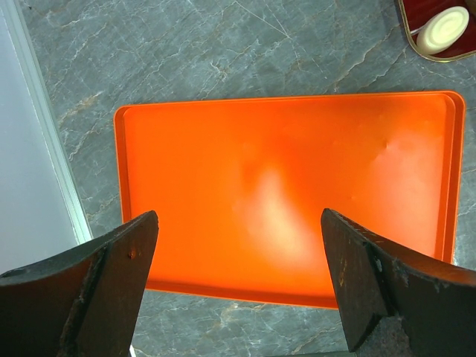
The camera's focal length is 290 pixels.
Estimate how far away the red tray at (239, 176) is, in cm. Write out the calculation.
Physical span ≈ 33.0 cm
Edge pixels: (123, 209), (457, 196)
Span in the image = sqrt((457 - 123)^2 + (209 - 196)^2) = 334 px
Distance from the camera = focal length * physical span / span in the image = 290 * 33.0 / 334 = 28.7 cm
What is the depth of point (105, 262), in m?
0.091
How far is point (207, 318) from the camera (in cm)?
32.9
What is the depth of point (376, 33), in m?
0.250
